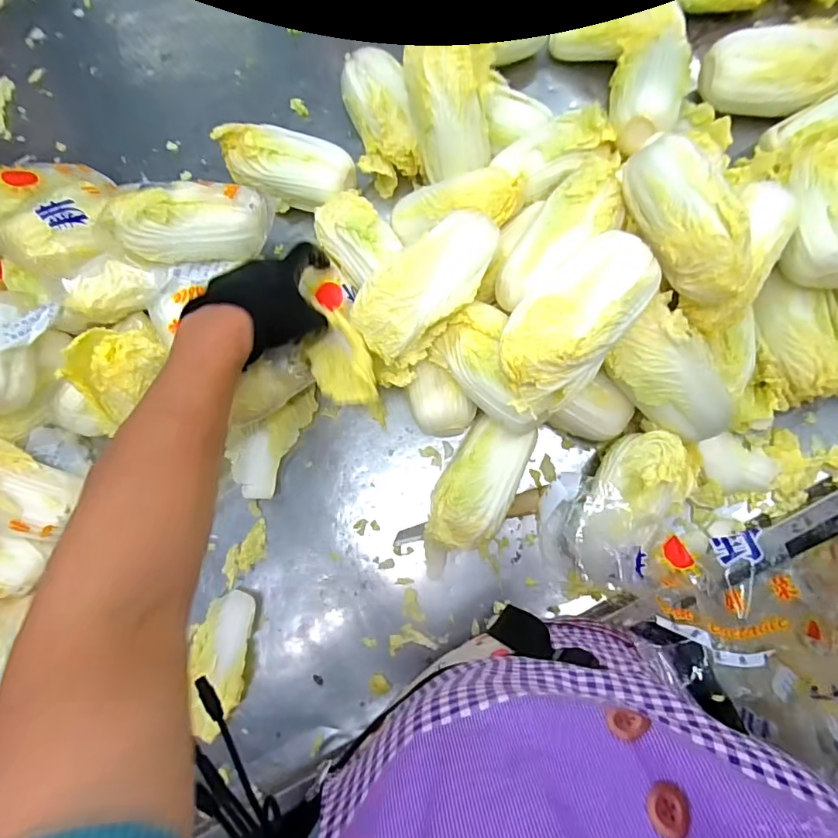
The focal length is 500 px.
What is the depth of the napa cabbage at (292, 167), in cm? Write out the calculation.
Opposite edges: (210, 137), (357, 183)
Real size: about 17.6 cm
Apparent size = sqrt((357 - 210)^2 + (183 - 137)^2) = 154 px
Distance from the camera = focal length * real size / apparent size = 500 * 17.6 / 154 = 57.1 cm
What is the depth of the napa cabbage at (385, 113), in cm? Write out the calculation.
Opposite edges: (362, 47), (393, 195)
Real size: about 17.5 cm
Apparent size = sqrt((393 - 362)^2 + (195 - 47)^2) = 151 px
Distance from the camera = focal length * real size / apparent size = 500 * 17.5 / 151 = 57.9 cm
